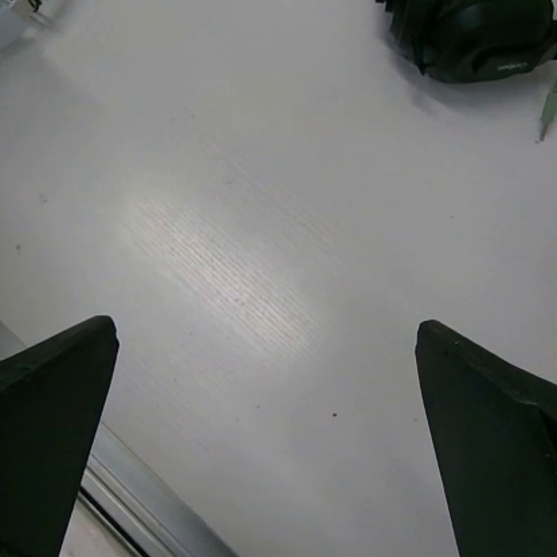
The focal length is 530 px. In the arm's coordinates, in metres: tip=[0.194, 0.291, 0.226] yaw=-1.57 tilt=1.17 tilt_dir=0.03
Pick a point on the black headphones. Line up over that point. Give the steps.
Black headphones: at (494, 31)
Going straight down, the gripper lands at: (300, 386)
Gap right in the picture ~ 0.132 m
Gap up in the picture ~ 0.223 m
Picture right, in the arm's axes = (cos(yaw), sin(yaw)) = (cos(-1.57), sin(-1.57)) = (0.001, -1.000)
Picture up, in the arm's axes = (-sin(yaw), cos(yaw)) = (1.000, 0.001)
Move = gap right * picture right + gap up * picture up = 0.132 * (0.001, -1.000) + 0.223 * (1.000, 0.001) = (0.223, -0.132) m
Target = tip + move = (0.194, 0.291) + (0.223, -0.132) = (0.417, 0.159) m
Distance to move = sqrt(0.223**2 + (-0.132)**2) = 0.259 m
Lined up already (within 0.02 m)? 0.259 >= 0.02, so no
